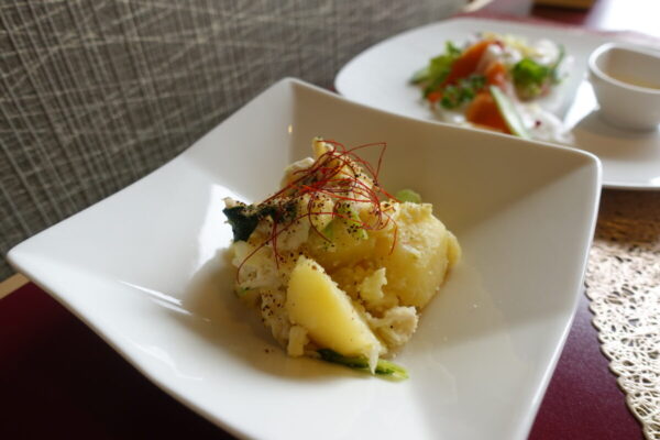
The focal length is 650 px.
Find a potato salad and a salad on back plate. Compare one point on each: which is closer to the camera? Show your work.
Potato salad: at (340, 260), depth ≈ 22.6 cm
Salad on back plate: at (496, 85), depth ≈ 41.2 cm
Compare the depths: 22.6 < 41.2
Closer: potato salad
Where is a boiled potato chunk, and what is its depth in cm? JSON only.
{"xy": [418, 254], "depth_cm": 22.6}
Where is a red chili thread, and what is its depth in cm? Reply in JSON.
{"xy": [336, 189], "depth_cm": 23.7}
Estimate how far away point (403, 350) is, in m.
0.219
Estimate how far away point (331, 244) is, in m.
0.223
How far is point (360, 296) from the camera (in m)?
0.220
